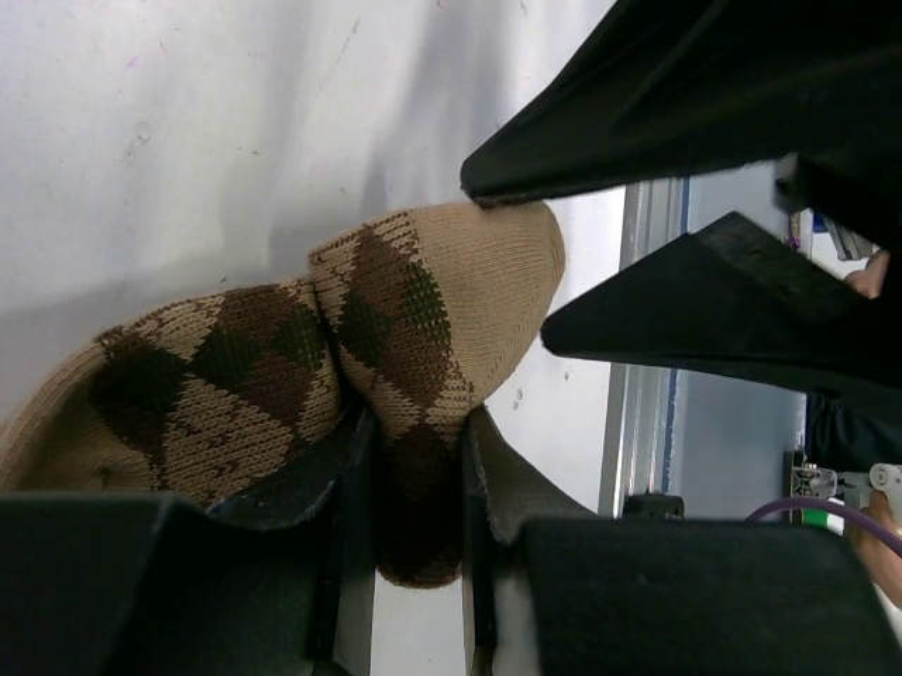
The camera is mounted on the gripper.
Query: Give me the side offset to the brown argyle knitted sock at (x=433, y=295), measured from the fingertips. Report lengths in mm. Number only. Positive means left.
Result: -3
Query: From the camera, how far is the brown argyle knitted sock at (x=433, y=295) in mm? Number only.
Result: 115
